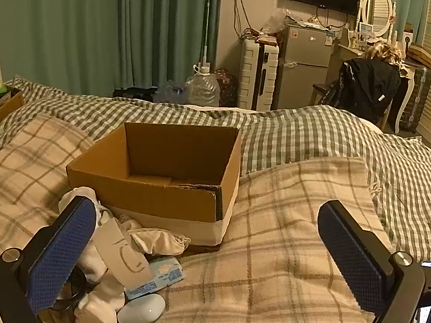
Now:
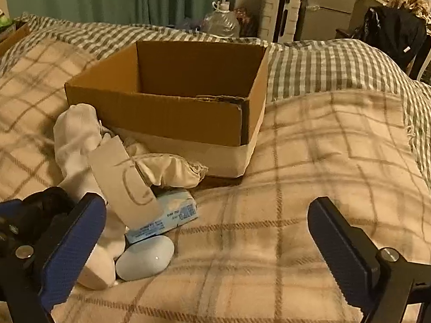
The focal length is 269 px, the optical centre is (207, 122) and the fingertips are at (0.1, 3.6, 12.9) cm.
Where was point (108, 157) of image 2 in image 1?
[107, 237]
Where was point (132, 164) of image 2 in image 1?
[126, 241]
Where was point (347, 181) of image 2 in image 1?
[308, 244]
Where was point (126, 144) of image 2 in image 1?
[122, 220]
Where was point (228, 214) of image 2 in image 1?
[208, 276]
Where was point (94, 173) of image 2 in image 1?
[96, 245]
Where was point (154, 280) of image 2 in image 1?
out of view
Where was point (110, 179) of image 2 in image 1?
[110, 253]
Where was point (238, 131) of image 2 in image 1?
[214, 211]
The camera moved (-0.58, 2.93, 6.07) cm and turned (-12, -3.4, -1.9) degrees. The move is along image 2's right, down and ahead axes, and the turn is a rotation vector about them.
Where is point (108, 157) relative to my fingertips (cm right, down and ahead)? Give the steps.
Same point in image 1: (107, 237)
Lens distortion: too large to triangulate
Depth by eye ≈ 18.6 cm
Right of the camera ≈ -7.3 cm
Down from the camera ≈ 2.6 cm
From the fingertips = (right, down, depth) − fingertips = (-7.3, 2.6, 18.6) − (0.1, 3.6, 12.9) = (-7.4, -1.0, 5.7) cm
Between the fingers? no
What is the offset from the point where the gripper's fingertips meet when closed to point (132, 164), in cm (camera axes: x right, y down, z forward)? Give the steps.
Same point in image 1: (126, 241)
Lens distortion: too large to triangulate
Depth by eye ≈ 18.7 cm
Right of the camera ≈ -5.5 cm
Down from the camera ≈ 3.0 cm
From the fingertips = (right, down, depth) − fingertips = (-5.5, 3.0, 18.7) − (0.1, 3.6, 12.9) = (-5.6, -0.6, 5.8) cm
Between the fingers? no
